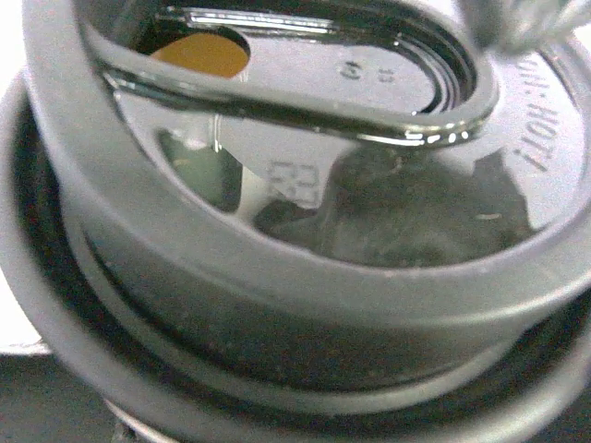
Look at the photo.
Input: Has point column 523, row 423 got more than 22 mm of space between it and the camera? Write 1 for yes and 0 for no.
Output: 1
